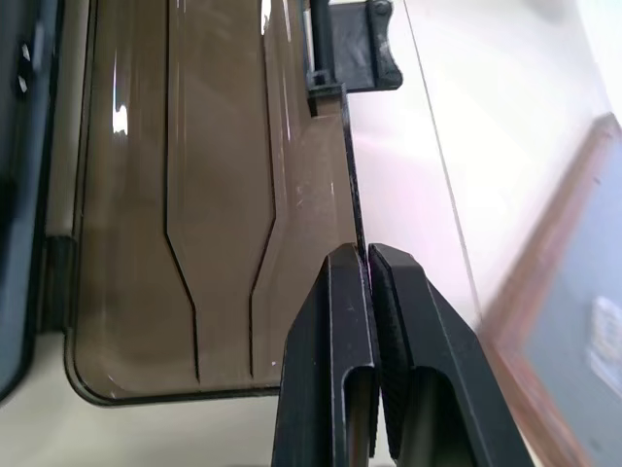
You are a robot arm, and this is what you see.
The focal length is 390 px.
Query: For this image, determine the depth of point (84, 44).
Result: about 139 millimetres
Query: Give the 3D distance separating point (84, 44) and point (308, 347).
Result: about 142 millimetres
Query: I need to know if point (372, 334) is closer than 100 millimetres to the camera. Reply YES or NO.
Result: YES
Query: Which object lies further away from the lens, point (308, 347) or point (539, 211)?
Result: point (539, 211)
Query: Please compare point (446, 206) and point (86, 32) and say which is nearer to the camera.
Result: point (86, 32)
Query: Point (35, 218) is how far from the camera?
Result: about 116 millimetres
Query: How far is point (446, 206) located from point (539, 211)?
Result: about 117 millimetres
